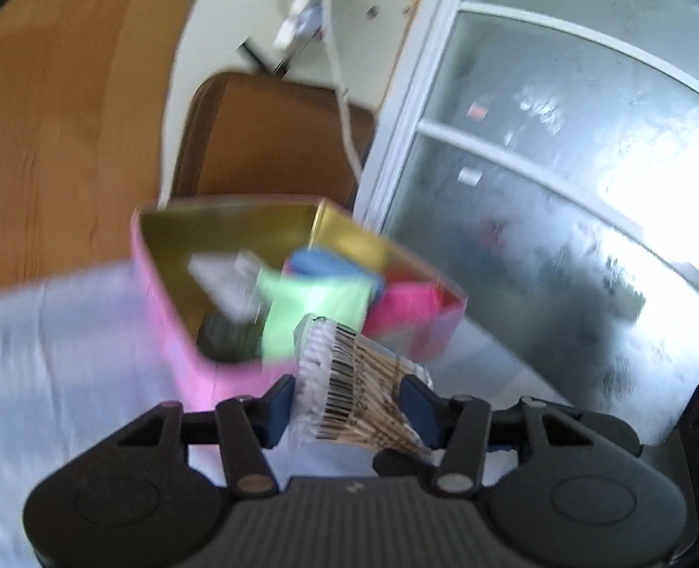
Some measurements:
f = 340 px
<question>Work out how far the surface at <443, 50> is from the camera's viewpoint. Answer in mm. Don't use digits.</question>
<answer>four hundred ninety-five millimetres</answer>
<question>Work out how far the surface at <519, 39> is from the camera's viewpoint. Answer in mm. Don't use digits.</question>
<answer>four hundred three millimetres</answer>
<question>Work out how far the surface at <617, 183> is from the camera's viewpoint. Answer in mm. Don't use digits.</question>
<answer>three hundred fifty-six millimetres</answer>
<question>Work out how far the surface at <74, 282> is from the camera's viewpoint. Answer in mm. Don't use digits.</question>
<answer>two hundred ninety-five millimetres</answer>
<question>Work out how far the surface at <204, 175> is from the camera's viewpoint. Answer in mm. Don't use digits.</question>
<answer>four hundred twenty-eight millimetres</answer>
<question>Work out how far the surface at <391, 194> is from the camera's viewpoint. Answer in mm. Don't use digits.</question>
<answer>six hundred twenty-nine millimetres</answer>
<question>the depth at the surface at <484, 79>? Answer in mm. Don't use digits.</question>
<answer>four hundred sixty-seven millimetres</answer>
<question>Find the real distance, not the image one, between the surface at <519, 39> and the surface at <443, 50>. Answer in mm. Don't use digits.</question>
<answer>one hundred forty-five millimetres</answer>
